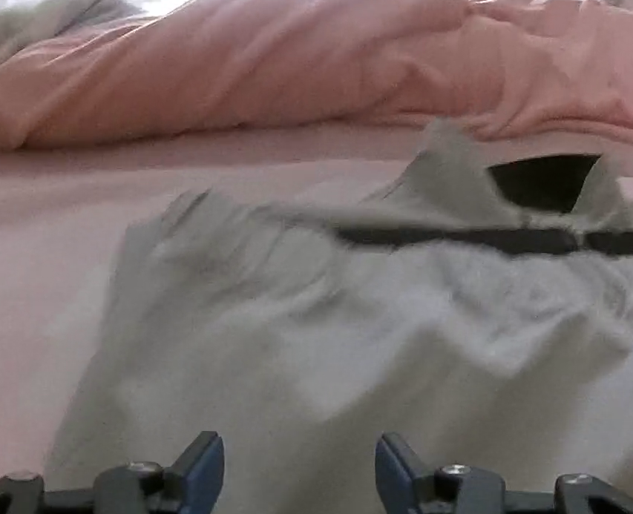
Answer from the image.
Input: Is the point at (516, 278) more distant from the camera than 200 millimeters?
Options: No | Yes
Output: Yes
Input: Is the point at (31, 415) more distant from the camera than 400 millimeters?
Options: Yes | No
Output: No
Input: Is the point at (162, 319) more distant from the camera than 100 millimeters?
Options: Yes | No
Output: Yes
Input: Is the point at (36, 351) more distant from the camera than 120 millimeters?
Options: Yes | No
Output: Yes
Input: Is the point at (479, 115) more distant from the camera than 250 millimeters?
Options: Yes | No
Output: Yes
Input: Is the point at (49, 222) more distant from the camera than 700 millimeters?
Options: No | Yes
Output: No
